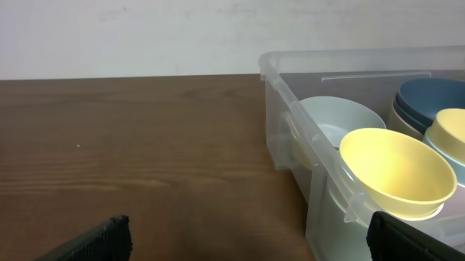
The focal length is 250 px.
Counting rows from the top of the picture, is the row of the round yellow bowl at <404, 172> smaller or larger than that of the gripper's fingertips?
Smaller
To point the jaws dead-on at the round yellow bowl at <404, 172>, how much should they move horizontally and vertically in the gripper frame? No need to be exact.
13 centimeters to the right, 4 centimeters down
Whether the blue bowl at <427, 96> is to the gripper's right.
Yes
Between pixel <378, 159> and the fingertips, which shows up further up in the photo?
Pixel <378, 159>
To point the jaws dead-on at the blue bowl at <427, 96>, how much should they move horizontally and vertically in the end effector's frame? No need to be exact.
28 centimeters to the right, 4 centimeters down
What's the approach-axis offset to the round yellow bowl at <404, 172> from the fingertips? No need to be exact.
10 centimeters
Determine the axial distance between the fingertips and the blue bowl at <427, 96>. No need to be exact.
30 centimeters
